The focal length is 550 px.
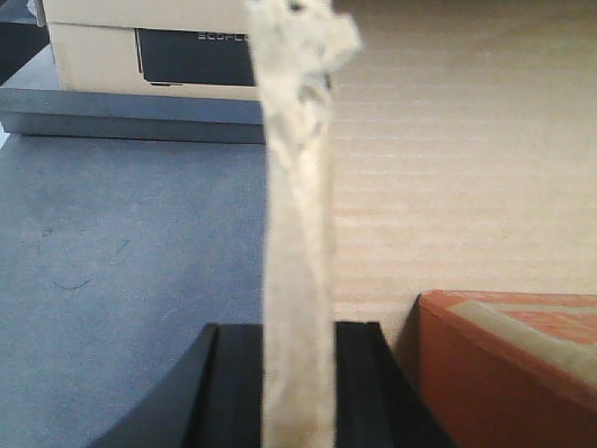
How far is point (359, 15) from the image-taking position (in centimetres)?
25.2

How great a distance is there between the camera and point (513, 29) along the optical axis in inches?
10.36

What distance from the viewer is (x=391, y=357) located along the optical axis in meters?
0.095

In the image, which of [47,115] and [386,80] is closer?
[386,80]

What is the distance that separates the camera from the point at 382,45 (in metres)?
0.255

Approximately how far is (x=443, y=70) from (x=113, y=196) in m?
0.572

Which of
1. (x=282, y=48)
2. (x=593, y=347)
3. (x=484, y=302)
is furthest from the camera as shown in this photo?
(x=484, y=302)

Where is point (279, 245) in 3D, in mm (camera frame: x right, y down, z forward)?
(-2, 3, 74)

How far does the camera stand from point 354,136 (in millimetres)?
254

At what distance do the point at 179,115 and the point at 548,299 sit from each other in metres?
0.628

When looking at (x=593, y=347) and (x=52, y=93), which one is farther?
(x=52, y=93)

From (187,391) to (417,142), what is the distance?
0.645 ft

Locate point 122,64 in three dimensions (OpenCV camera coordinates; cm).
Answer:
(-24.1, -21.8, 75.4)

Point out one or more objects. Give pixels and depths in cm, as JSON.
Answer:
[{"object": "flatter reddish-brown box", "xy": [529, 383], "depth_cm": 16.0}, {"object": "black label", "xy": [195, 59], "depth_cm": 75.6}]

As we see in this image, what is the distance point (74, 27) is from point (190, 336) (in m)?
0.439

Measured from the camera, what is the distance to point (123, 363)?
554 millimetres

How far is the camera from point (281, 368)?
72 millimetres

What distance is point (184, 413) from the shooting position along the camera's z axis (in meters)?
0.078
